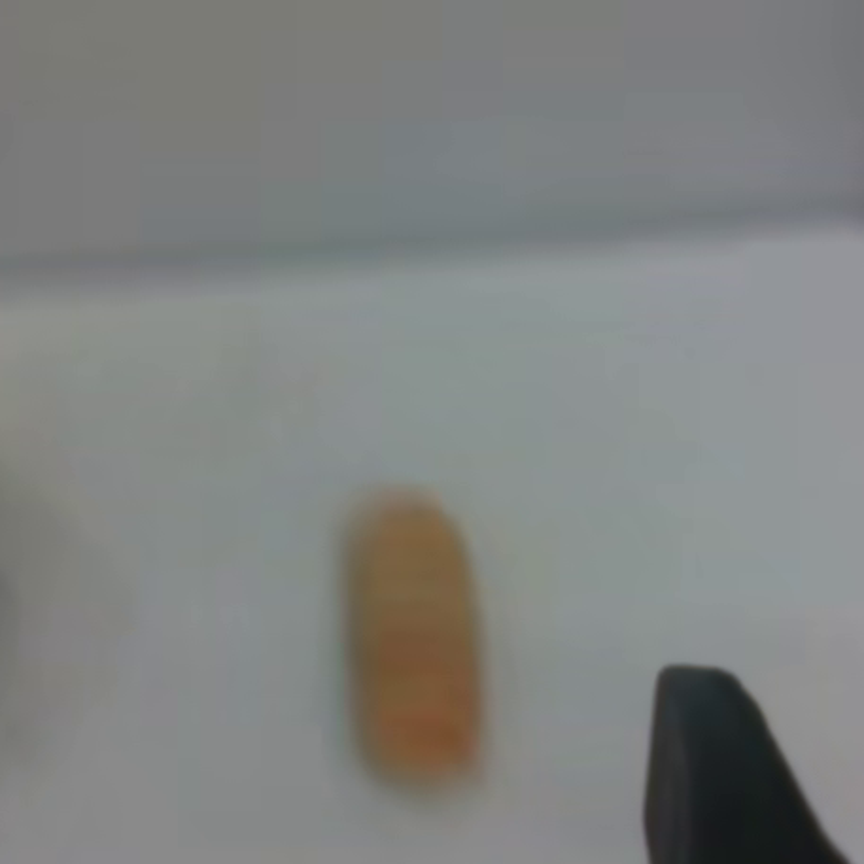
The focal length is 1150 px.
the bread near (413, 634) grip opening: 6.0cm
